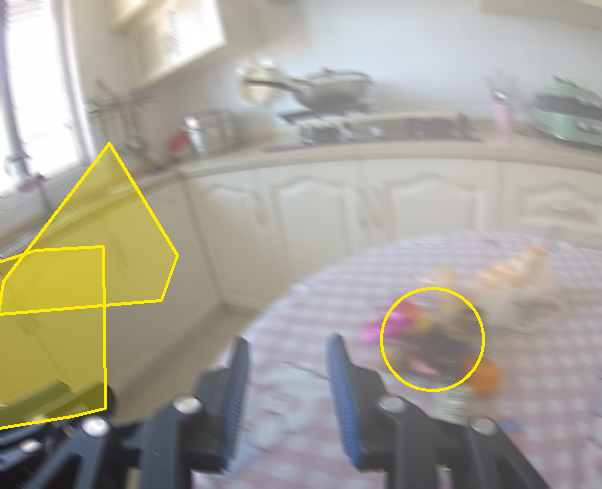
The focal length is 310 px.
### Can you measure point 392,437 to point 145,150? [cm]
My estimate is 196.8 cm.

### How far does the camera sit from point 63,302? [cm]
That's 83.5 cm.

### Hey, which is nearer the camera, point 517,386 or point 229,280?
The nearer one is point 517,386.

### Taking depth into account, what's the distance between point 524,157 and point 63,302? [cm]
~149.4 cm

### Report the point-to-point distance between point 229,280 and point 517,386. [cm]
Around 138.7 cm, point to point.

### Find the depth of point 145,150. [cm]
166.3 cm from the camera.

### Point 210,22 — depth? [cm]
Point 210,22 sits about 114.6 cm away.

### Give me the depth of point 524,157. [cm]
I'd estimate 63.8 cm.

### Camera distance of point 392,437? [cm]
That's 6.8 cm.

